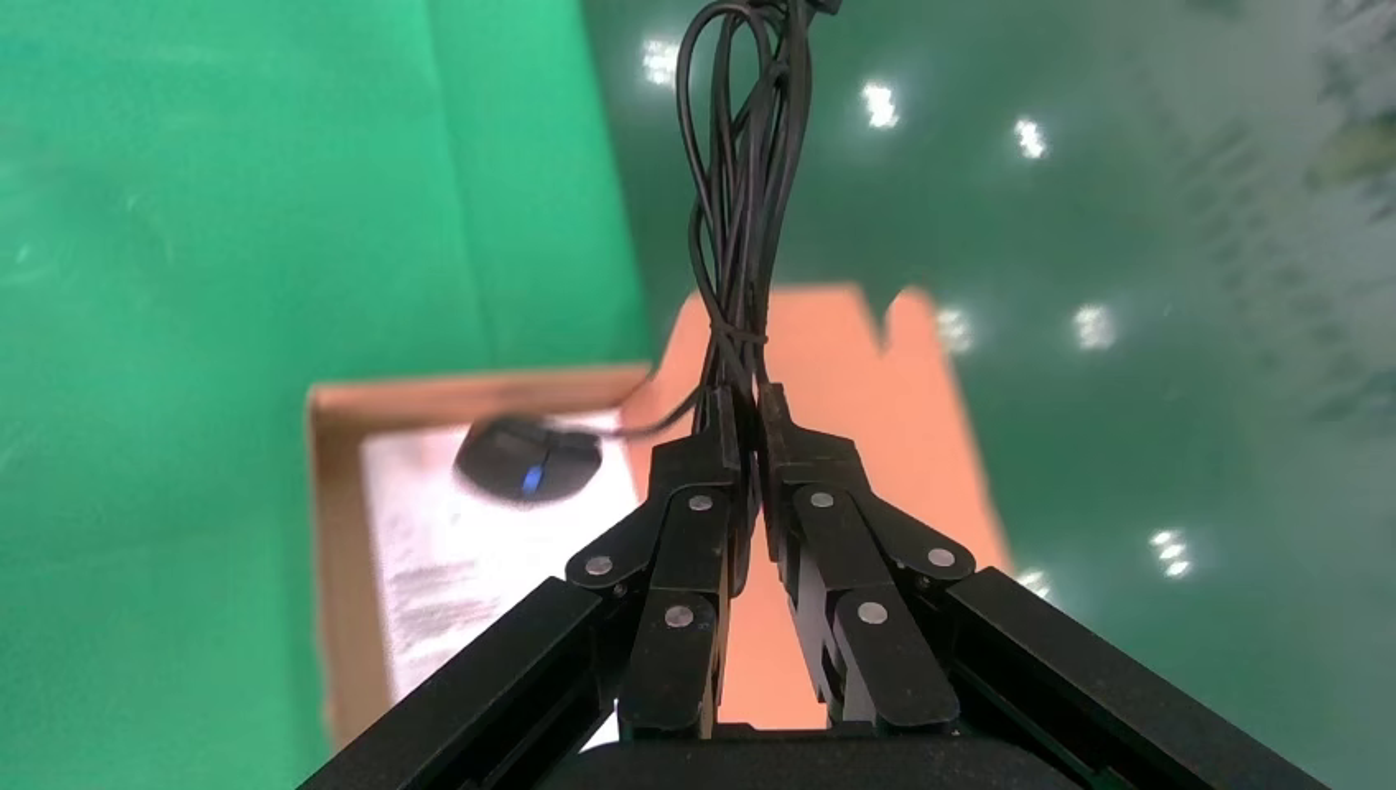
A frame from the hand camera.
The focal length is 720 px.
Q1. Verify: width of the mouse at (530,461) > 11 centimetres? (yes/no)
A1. no

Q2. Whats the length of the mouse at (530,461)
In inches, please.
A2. 2.8

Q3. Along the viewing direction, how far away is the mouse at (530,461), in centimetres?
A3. 39.1

